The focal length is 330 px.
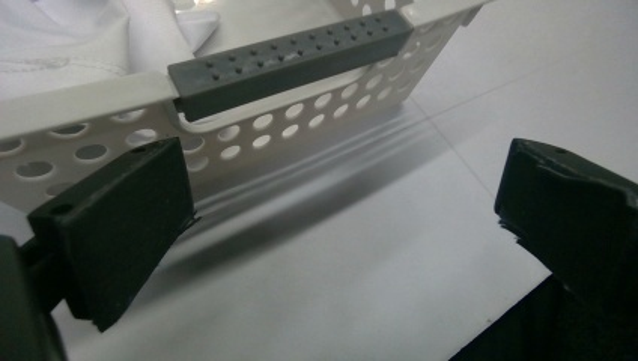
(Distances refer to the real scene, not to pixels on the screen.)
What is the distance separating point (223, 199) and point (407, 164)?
0.332ft

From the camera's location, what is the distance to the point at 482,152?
0.651ft

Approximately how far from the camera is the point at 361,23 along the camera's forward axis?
0.102 metres

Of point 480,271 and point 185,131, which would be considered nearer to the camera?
point 185,131

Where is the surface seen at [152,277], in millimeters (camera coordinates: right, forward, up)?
(-70, 137, -41)

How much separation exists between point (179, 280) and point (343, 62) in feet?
0.356

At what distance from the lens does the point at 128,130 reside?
0.321 ft

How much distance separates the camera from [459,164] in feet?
0.627

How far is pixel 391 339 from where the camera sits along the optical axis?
0.140m

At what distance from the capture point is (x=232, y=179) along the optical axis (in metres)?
0.161

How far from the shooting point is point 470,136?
0.203 metres

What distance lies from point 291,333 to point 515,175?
10.3 cm

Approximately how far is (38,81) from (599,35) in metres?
0.390

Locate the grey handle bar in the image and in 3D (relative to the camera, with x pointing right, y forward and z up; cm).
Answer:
[291,62], at (-0.8, 9.0, 3.3)

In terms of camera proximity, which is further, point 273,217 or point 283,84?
point 273,217

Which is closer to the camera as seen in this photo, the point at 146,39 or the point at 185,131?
the point at 185,131

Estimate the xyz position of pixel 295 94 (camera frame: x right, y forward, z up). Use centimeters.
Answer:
(-0.9, 12.8, 3.4)

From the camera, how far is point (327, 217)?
16.1 centimetres
